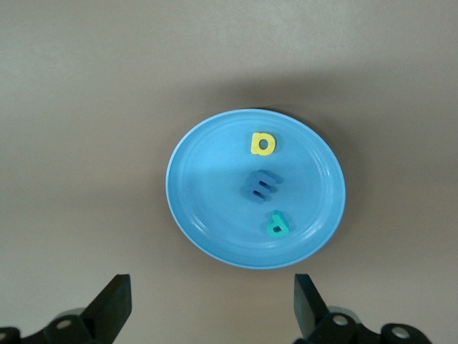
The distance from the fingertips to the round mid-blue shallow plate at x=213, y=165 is 6.7 in.
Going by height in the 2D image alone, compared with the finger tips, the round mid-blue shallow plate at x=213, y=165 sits higher.
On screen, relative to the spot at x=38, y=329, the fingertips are higher.
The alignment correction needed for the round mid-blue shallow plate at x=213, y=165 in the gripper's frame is 0.4 in to the left and 2.4 in up.
